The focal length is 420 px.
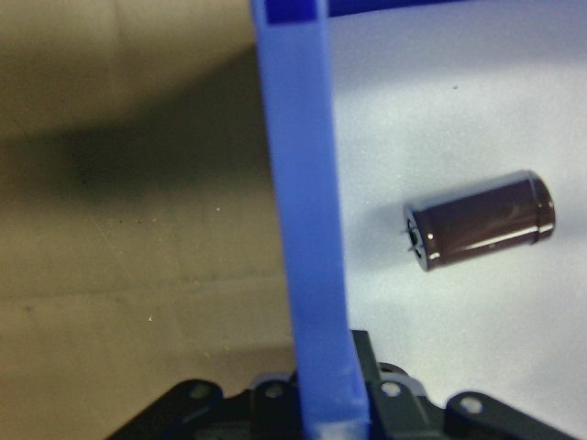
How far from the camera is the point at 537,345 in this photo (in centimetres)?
27.0

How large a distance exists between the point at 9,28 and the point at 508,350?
13.22 inches

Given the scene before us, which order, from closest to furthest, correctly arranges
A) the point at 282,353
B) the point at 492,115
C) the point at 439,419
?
1. the point at 439,419
2. the point at 492,115
3. the point at 282,353

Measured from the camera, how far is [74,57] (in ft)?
0.704

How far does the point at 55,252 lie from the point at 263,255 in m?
0.120

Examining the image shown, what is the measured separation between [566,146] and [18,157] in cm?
29.7

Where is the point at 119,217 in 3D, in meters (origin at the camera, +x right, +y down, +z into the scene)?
(-0.100, -0.002, 0.240)

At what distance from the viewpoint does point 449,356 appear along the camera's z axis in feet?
0.888

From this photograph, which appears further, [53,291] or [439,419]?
[53,291]

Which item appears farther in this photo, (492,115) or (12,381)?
(12,381)

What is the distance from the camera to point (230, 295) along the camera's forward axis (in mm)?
254

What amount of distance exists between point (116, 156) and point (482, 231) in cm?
19.7

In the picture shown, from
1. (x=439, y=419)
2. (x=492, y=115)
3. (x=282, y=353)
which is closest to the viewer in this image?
(x=439, y=419)

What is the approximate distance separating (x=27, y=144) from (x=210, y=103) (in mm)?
101

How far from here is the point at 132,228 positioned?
0.241 metres

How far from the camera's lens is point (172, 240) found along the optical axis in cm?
24.4

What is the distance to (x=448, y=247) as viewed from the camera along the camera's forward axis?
21.7cm

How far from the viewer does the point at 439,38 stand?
0.696ft

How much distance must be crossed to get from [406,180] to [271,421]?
16.1cm

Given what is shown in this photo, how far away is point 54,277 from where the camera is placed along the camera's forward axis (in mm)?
250

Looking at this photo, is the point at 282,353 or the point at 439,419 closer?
the point at 439,419

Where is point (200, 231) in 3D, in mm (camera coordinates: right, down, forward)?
(-55, 6, 243)

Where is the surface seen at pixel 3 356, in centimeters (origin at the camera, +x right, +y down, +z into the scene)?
(-18.5, 8.6, 26.6)
